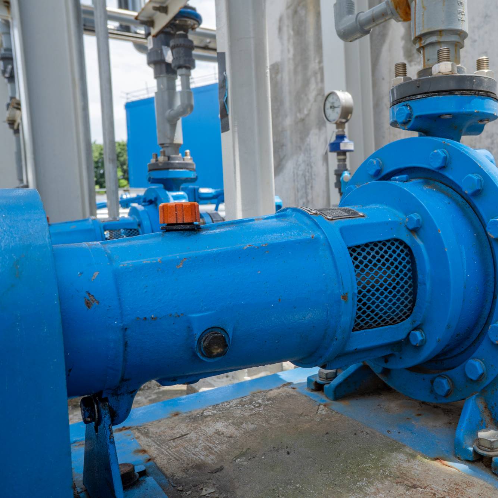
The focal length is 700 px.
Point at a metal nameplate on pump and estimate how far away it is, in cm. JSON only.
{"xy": [333, 212], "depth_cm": 92.6}
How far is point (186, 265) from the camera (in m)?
0.816
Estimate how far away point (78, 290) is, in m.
0.768
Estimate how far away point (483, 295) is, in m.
0.943
